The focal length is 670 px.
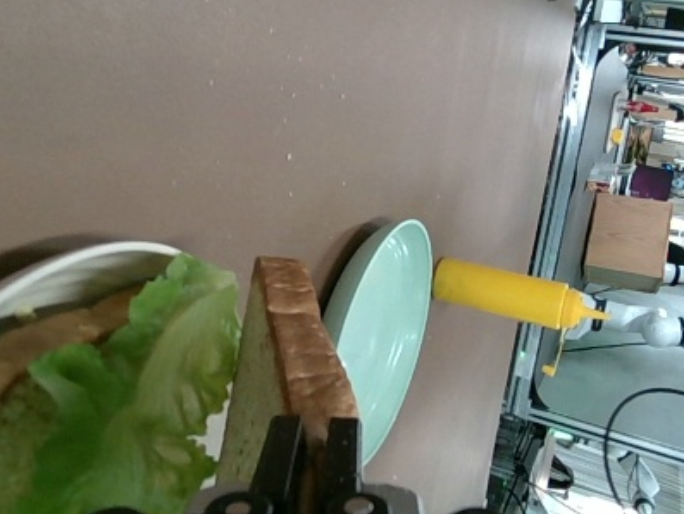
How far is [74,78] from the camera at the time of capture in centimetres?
23.3

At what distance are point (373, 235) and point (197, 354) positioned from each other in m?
0.28

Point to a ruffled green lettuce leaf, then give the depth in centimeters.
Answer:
(135, 411), 22.5 centimeters

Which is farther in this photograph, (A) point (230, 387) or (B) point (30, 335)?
(A) point (230, 387)

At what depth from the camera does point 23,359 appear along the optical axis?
207mm

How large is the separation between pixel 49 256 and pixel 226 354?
0.07m

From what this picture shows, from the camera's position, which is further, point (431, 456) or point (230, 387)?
point (431, 456)

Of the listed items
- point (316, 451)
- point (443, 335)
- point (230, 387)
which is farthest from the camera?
point (443, 335)

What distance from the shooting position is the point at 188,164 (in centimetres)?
30.4

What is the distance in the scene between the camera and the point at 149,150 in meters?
0.28

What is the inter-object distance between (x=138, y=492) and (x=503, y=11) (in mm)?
731

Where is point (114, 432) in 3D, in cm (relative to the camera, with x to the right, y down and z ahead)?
(-7.3, 5.6, 22.1)

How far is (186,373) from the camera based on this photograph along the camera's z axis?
0.786 feet

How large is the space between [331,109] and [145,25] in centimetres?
18.2

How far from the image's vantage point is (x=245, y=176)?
0.35 metres

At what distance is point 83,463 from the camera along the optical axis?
0.704ft

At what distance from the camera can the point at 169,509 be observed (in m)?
0.23

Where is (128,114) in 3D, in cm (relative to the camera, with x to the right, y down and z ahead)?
(-8.4, -5.6, 26.1)
